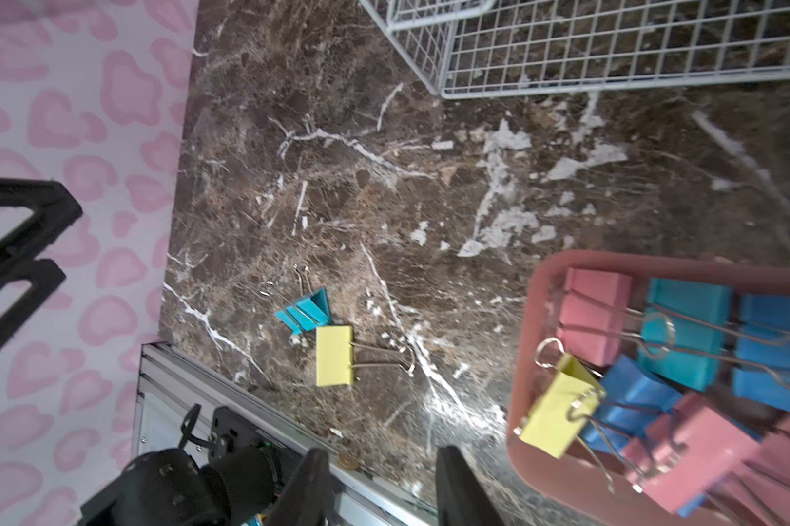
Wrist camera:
- Drag the pink clip at (x=710, y=446) horizontally toward the nearest side edge of the frame. Which of its sides is at the front, left or right?
A) left
B) right
- B
- After the wrist spins the camera half a turn around its viewing axis, where would the binder clip at (x=337, y=367) be relative to the yellow clip at (x=548, y=430): left or right?
A) left
B) right
- B
- Suppose the yellow clip at (x=548, y=430) is pushed on its right side, camera view. Does it slide toward the pink clip at (x=710, y=446)?
A) no
B) yes
- A
